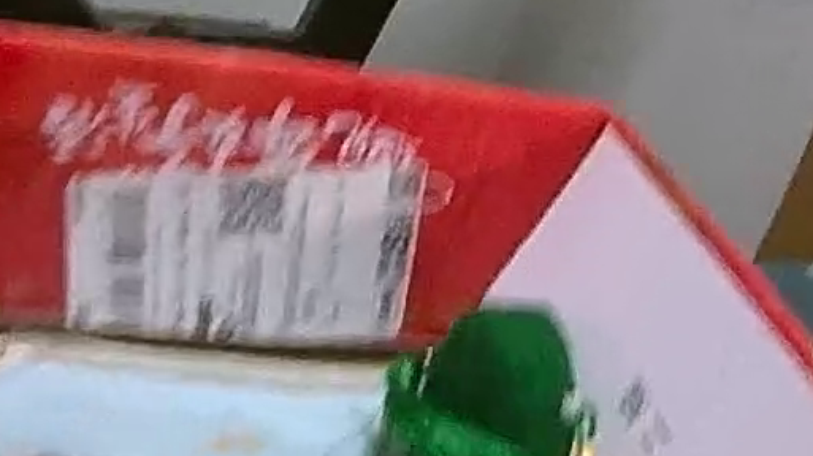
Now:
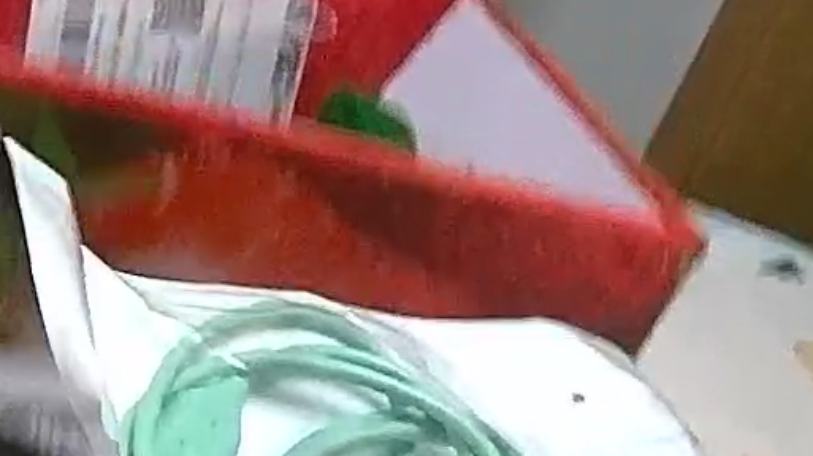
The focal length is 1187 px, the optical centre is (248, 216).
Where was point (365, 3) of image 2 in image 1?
[484, 163]
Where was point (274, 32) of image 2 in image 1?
[376, 214]
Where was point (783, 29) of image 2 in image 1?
out of view
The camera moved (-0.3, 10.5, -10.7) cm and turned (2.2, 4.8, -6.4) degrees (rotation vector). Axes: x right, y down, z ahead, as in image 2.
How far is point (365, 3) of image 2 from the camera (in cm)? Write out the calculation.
In image 1: (484, 163)
Lens distortion: small
Without the rotation = (484, 163) rotated by (-2.2, -4.8, 6.4) degrees = (384, 230)
Disparity in y = 230 - 3 = 227 px
Pixels from centre = 230 - 216 = 14 px
Depth = (focal length × move down - pixels from centre × move ahead) / disparity = (1187 × 10.5 - 14 × (-10.7)) / 227 = (12463.5 - (-149.8)) / 227 = 12613.3 / 227 = 55.6 cm
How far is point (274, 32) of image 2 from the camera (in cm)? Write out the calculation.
In image 1: (376, 214)
Lens distortion: small
Without the rotation = (376, 214) rotated by (-2.2, -4.8, 6.4) degrees = (273, 268)
Disparity in y = 268 - 32 = 236 px
Pixels from centre = 268 - 216 = 52 px
Depth = (focal length × move down - pixels from centre × move ahead) / disparity = (1187 × 10.5 - 52 × (-10.7)) / 236 = (12463.5 - (-556.4)) / 236 = 13019.9 / 236 = 55.2 cm
